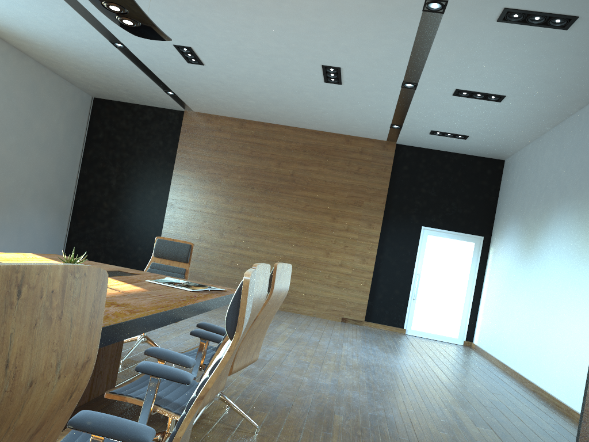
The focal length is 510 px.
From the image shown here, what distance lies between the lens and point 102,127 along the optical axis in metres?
11.0

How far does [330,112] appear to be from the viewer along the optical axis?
8.90 m

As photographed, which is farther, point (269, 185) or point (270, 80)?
point (269, 185)

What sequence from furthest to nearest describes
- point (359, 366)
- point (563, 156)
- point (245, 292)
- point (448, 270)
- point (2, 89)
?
1. point (448, 270)
2. point (2, 89)
3. point (563, 156)
4. point (359, 366)
5. point (245, 292)

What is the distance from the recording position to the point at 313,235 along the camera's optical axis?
10.3m

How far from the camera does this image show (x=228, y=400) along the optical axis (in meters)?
3.35

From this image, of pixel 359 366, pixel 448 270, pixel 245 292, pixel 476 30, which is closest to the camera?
pixel 245 292

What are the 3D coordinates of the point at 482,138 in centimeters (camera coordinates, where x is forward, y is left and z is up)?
(882, -325, 183)

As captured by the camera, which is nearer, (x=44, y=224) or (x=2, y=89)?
(x=2, y=89)

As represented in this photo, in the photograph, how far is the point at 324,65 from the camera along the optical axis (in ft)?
22.2

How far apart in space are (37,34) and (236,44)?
10.8 ft

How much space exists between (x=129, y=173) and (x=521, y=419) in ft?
28.9

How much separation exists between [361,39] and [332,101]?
2.43 metres

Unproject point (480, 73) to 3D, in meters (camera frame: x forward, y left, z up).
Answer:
(6.13, -2.23, 2.05)

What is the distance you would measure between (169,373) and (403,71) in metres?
5.61

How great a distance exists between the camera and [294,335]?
7511 millimetres

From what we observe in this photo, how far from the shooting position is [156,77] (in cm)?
874

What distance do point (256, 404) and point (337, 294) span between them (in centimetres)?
634

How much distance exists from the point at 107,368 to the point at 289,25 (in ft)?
13.8

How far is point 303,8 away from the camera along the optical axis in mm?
5294

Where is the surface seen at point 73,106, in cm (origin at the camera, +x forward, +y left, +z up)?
(1038, 450, 282)

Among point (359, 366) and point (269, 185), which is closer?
point (359, 366)

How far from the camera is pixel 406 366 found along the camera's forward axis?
662 cm
